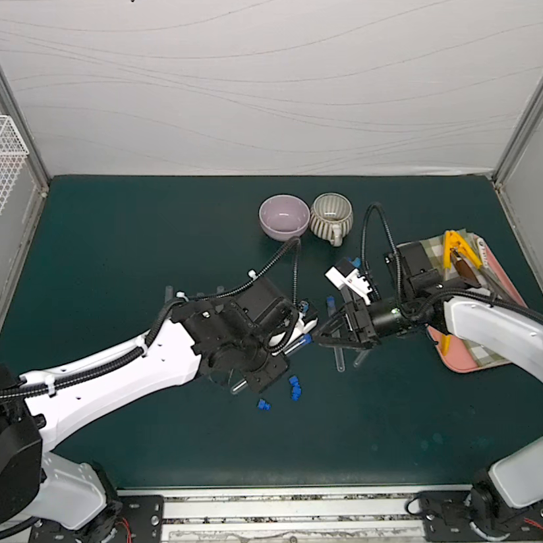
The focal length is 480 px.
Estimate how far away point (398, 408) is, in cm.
86.5
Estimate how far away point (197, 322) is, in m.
0.57
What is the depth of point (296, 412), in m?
0.86
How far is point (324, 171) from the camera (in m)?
1.29
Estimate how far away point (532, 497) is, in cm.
59.8
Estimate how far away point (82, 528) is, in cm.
62.4
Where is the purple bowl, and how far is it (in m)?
(284, 218), 1.120 m
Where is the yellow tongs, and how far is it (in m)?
(451, 240), 1.066 m
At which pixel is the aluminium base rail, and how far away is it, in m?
(200, 525), 0.756 m
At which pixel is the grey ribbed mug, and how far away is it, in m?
(331, 212), 1.068 m
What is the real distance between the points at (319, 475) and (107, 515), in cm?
33.9
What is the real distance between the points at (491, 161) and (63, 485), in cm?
118.6
